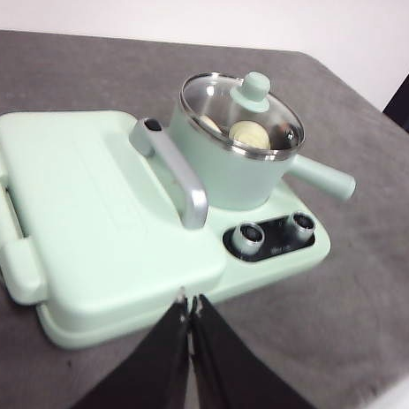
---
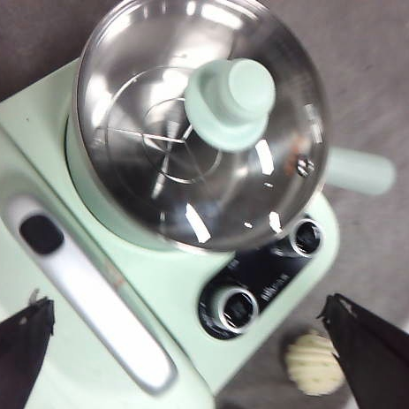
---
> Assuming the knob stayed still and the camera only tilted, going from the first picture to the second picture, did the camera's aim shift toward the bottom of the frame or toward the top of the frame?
Toward the top of the frame
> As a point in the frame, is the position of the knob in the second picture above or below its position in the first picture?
Below
